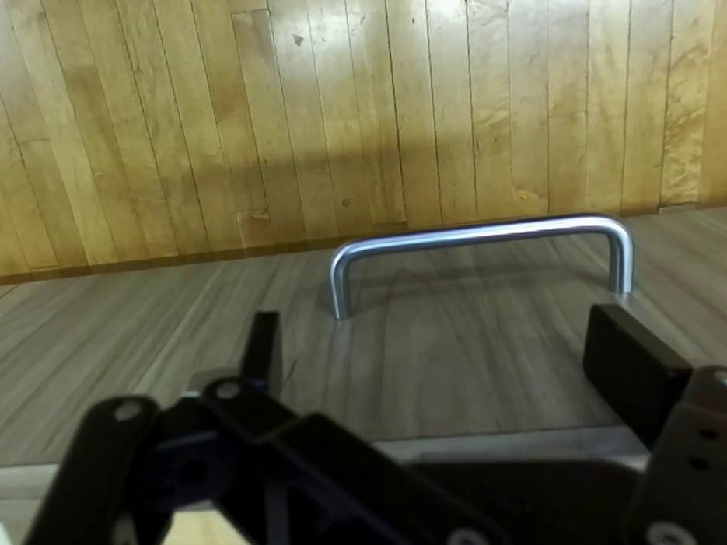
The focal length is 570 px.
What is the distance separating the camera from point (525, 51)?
34.62 inches

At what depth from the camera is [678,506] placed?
7.9 centimetres

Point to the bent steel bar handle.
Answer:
(481,233)

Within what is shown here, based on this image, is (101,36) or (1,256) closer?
(101,36)

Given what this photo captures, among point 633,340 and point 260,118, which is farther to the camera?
point 260,118

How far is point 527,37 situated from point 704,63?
0.867 ft

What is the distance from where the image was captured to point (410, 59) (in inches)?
34.72

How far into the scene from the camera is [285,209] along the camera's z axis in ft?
3.144

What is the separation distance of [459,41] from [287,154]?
1.036 feet

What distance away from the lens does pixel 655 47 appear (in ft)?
2.876

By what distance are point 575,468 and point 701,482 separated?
0.017m

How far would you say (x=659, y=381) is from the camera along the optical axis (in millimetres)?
132

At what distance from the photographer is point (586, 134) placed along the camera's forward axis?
3.028 feet

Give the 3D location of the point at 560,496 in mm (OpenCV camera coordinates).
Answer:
(31, 35, 92)

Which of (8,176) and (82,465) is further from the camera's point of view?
(8,176)

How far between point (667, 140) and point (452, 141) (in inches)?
13.02

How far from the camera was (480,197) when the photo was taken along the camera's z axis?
0.958 meters

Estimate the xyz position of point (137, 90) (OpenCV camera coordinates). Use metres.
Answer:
(-0.362, -0.291, 0.891)
